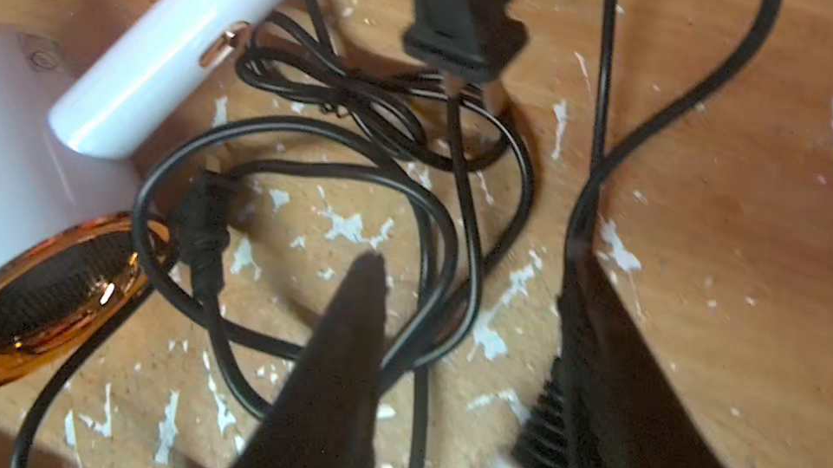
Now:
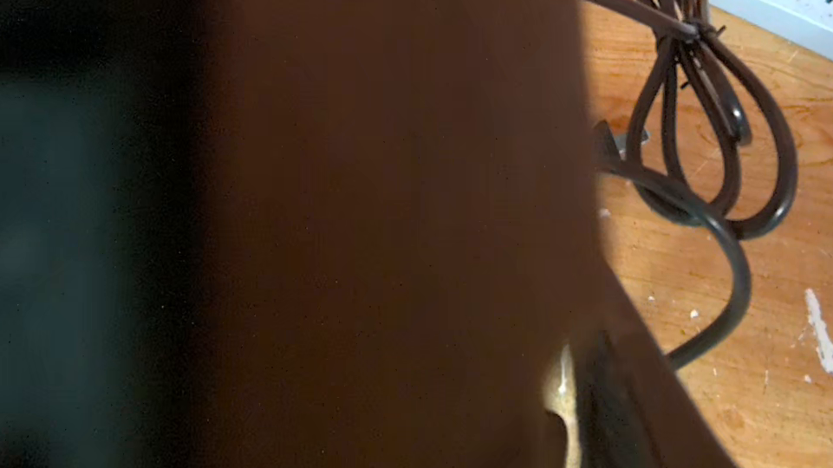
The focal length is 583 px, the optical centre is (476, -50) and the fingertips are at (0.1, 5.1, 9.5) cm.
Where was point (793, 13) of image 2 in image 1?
out of view
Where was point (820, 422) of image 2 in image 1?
[830, 221]
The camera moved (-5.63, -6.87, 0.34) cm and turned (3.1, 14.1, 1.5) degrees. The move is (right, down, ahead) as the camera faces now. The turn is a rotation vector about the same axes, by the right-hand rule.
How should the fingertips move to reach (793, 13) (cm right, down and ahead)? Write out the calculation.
Match in image 1: out of view, so can't triangulate
Estimated depth ≈ 26.2 cm
Right of the camera ≈ 14.3 cm
Down from the camera ≈ 2.6 cm
From the fingertips = (right, down, depth) − fingertips = (14.3, 2.6, 26.2) − (0.1, 5.1, 9.5) = (14.2, -2.5, 16.7) cm
Would the fingertips close on that exact spot? no
